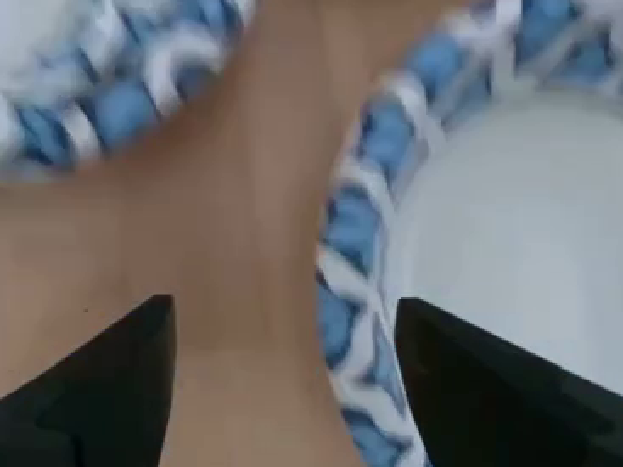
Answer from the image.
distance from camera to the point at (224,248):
187 millimetres.
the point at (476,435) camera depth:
73 millimetres.
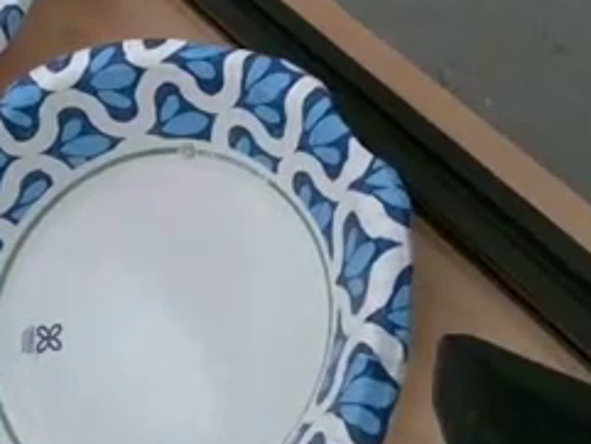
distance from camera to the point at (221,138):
280 millimetres.
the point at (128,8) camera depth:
330 millimetres.
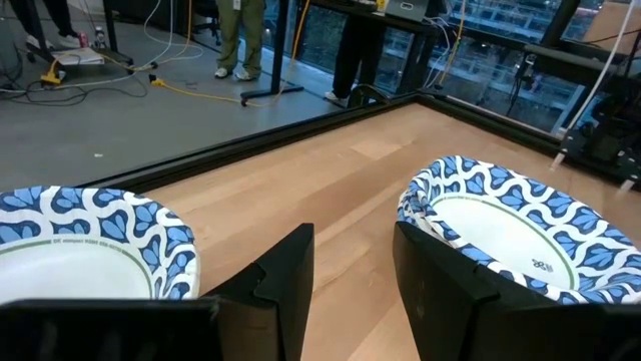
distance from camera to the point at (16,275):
210 millimetres.
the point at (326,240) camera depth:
302 millimetres.
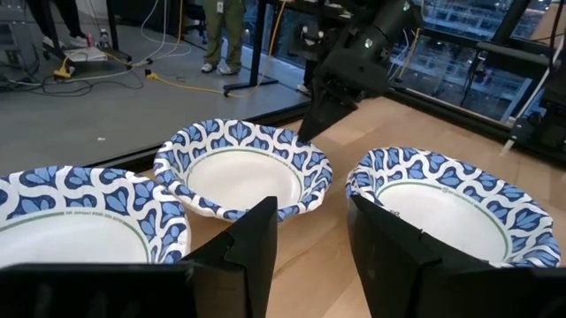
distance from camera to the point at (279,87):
3000 millimetres.
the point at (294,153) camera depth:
374 millimetres.
